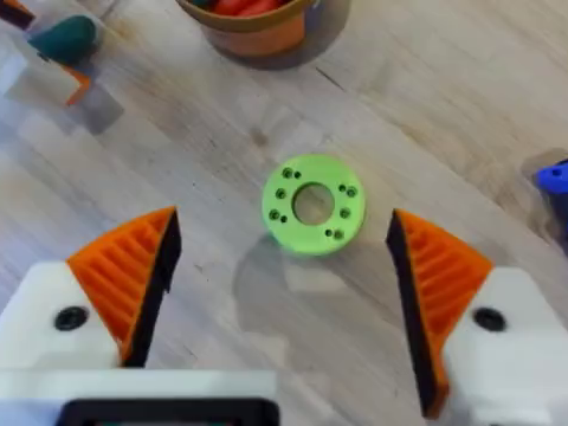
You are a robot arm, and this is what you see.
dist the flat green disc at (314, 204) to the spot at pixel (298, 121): 8.0 cm.
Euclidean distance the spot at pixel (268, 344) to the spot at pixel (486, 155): 25.6 cm.
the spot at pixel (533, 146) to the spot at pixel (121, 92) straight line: 38.3 cm.
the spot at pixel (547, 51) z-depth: 39.0 cm.
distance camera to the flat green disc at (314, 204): 38.9 cm.
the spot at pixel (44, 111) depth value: 42.2 cm.
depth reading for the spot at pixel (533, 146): 38.4 cm.
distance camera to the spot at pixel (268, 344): 38.5 cm.
